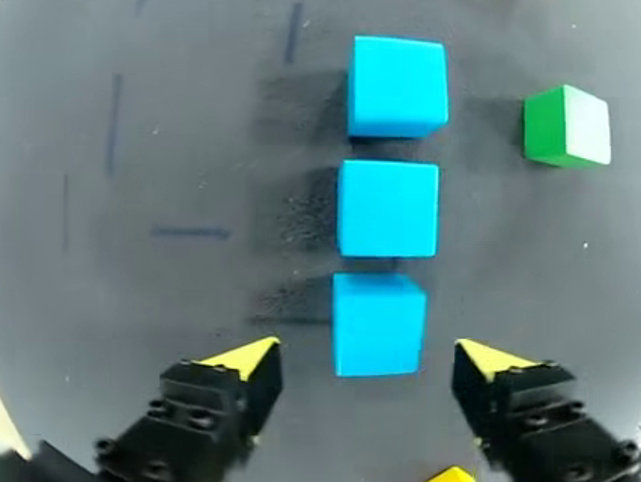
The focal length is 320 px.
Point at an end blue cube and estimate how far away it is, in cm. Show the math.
Position in the image: (378, 324)
Edge pixels: (331, 325), (425, 325)
Span in the image = 425 - 331 = 94 px
Physical span ≈ 3.2 cm
Distance = focal length * physical span / span in the image = 320 * 3.2 / 94 = 10.9 cm
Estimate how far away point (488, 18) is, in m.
0.124
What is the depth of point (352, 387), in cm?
13.5
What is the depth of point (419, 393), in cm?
14.0
